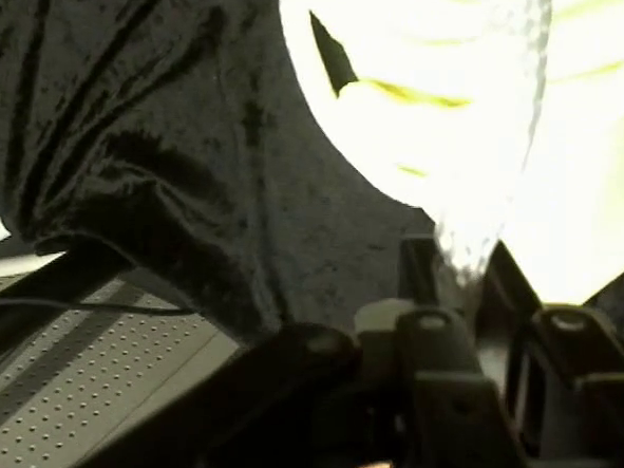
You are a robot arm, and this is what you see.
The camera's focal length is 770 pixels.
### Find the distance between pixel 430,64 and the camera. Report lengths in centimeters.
33.0 centimetres

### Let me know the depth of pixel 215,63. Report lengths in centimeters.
41.7 centimetres

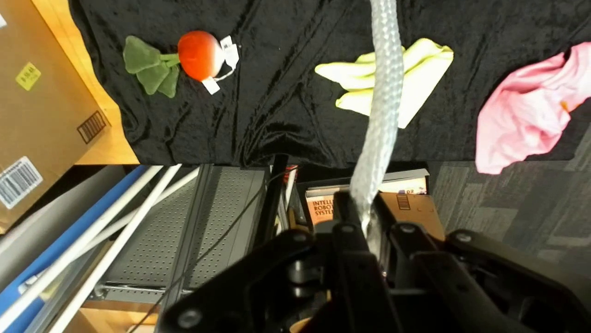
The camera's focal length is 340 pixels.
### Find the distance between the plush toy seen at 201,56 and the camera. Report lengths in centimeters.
57.0 centimetres

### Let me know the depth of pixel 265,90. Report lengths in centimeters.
66.7 centimetres

